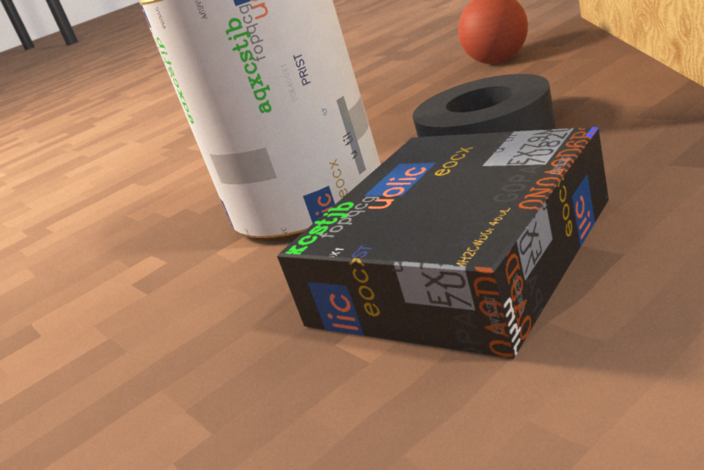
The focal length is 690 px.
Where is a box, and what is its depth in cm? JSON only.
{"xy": [452, 239], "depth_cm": 19.2}
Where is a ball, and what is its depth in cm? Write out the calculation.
Location: (493, 29)
Edge pixels: (458, 31), (527, 31)
Size in pixels = 527 - 458 = 69 px
Physical size: about 4.1 cm
Depth = focal length * physical size / size in pixels = 690 * 4.1 / 69 = 41.0 cm
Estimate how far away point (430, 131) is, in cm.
31.4
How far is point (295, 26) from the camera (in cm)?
25.9
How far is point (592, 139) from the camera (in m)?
0.228
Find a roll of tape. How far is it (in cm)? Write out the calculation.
Location: (483, 94)
Edge pixels: (417, 108), (551, 100)
Size in pixels = sqrt((551 - 417)^2 + (108 - 100)^2) = 134 px
Physical size: about 6.5 cm
Depth = focal length * physical size / size in pixels = 690 * 6.5 / 134 = 33.5 cm
